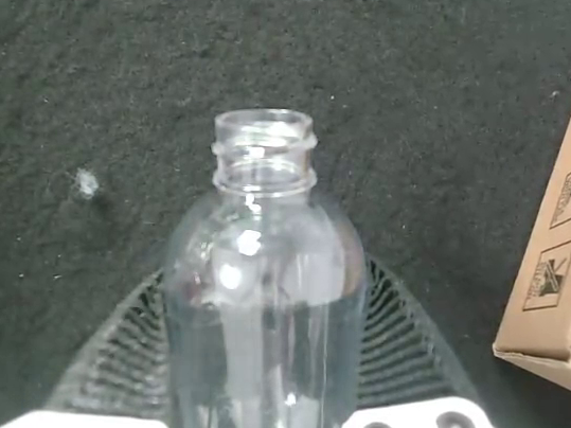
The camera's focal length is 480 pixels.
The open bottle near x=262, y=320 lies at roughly five inches from the camera.
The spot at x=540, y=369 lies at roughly six inches from the camera.
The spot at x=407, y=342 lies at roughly five inches from the camera.
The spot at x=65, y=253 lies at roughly seven inches from the camera.
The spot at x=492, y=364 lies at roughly seven inches from the camera.
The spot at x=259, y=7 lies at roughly eight inches from the camera.
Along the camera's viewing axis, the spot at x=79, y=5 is eight inches out.
